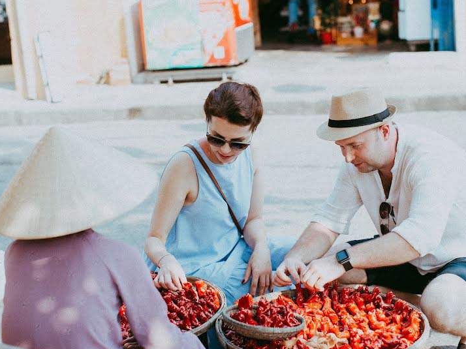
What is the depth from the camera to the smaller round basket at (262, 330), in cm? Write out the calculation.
Edge pixels: (221, 318), (302, 329)
Actual size across the view ≈ 32.2 cm
Apparent size = √((302 − 221)² + (329 − 318)²) = 82 px
Focal length ≈ 760 px
Distance = focal length × actual size / apparent size = 760 × 32.2 / 82 = 298.4 cm
